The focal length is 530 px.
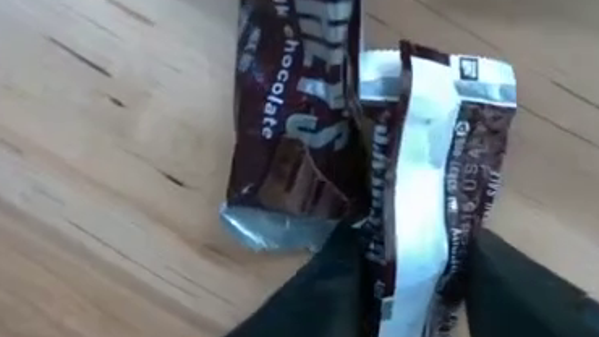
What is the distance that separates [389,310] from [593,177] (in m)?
0.048

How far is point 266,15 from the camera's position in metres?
0.085

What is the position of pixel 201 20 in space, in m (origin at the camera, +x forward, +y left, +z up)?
(0.102, 0.018, 0.028)

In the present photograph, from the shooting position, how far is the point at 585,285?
102 millimetres

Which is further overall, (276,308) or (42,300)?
(42,300)

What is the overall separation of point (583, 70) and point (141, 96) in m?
0.085

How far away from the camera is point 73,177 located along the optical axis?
11.5 cm

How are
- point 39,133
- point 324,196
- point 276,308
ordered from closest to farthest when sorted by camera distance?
point 276,308 → point 324,196 → point 39,133

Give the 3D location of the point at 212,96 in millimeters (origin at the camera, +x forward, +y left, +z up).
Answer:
(106, 16, 14)

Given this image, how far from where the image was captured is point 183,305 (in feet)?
0.390

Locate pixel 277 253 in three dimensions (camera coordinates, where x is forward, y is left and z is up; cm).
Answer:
(11.2, 0.4, -1.8)

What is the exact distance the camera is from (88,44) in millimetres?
108

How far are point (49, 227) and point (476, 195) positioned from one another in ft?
0.292

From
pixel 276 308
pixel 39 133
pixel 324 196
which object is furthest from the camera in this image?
pixel 39 133

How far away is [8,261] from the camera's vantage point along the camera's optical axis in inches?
4.85

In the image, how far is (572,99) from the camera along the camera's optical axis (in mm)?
93

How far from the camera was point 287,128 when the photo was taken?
9.0 cm

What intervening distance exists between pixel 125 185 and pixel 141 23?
1.30 inches

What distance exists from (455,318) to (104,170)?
0.077m

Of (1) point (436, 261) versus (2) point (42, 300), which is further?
(2) point (42, 300)

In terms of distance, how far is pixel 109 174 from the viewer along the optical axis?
0.114 metres

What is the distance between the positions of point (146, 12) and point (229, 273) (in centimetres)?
5.5

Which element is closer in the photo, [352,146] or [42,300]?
[352,146]
